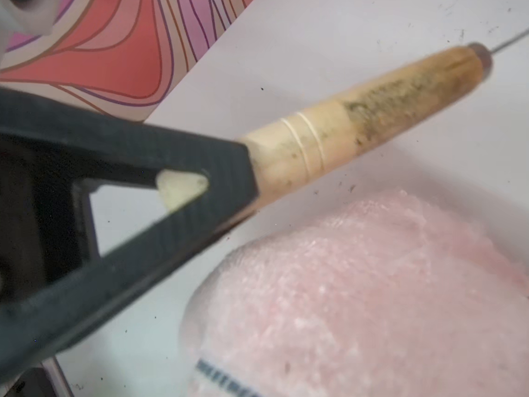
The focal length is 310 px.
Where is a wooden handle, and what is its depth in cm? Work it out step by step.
Position in the image: (311, 141)
Endpoints: (342, 93), (371, 149)
Size in the image = sqrt((371 - 342)^2 + (149 - 93)^2) = 63 px
True size ≈ 2.1 cm
Distance = focal length * true size / size in the image = 310 * 2.1 / 63 = 10.3 cm
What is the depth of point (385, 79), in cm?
11.2
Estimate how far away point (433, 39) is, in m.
0.340
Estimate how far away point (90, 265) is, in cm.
7.1
